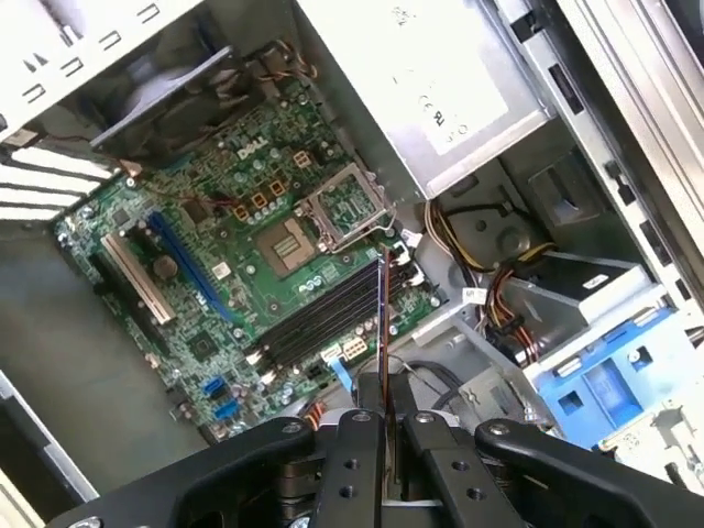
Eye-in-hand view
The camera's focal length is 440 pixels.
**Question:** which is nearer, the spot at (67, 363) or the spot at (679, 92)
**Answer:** The spot at (679, 92)

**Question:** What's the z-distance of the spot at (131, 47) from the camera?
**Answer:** ~20.3 centimeters

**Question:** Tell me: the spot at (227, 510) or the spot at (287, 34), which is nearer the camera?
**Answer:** The spot at (227, 510)

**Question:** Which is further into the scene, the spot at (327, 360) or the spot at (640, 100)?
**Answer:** The spot at (327, 360)

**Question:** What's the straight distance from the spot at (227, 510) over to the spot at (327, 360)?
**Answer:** ~28.6 centimeters

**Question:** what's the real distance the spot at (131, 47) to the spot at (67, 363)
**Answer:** ~21.9 centimeters

